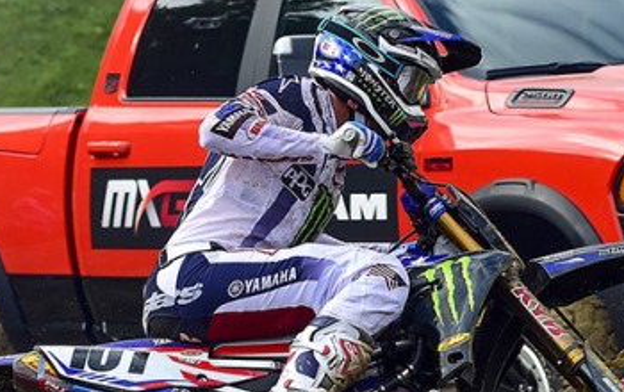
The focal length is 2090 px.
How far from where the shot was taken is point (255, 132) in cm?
592

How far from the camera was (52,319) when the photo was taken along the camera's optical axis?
29.3 ft

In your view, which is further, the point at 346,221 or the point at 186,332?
the point at 346,221

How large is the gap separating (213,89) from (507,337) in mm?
3005

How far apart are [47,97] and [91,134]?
10.6 meters

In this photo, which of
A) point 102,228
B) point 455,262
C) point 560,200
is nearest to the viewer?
point 455,262

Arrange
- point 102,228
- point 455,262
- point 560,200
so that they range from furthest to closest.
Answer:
point 102,228 → point 560,200 → point 455,262

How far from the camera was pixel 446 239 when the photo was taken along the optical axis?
19.7 ft

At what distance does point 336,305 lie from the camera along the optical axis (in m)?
5.72

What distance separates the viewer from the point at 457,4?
8146 mm

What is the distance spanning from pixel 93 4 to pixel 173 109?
45.5 ft

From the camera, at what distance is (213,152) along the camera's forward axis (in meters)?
6.39

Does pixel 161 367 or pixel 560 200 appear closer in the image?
pixel 161 367

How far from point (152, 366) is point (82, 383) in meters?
0.20

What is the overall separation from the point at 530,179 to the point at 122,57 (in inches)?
90.5

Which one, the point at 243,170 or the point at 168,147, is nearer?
the point at 243,170

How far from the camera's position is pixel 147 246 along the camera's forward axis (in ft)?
27.9

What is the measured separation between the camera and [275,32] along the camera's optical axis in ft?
28.0

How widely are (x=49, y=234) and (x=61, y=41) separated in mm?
12342

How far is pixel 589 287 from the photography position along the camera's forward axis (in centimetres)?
605

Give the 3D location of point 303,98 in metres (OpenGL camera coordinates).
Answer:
(-0.02, 0.28, -6.10)

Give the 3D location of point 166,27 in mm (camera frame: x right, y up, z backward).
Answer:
(-617, 716, -8921)

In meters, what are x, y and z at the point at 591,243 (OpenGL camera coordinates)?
(0.95, -0.16, -7.10)
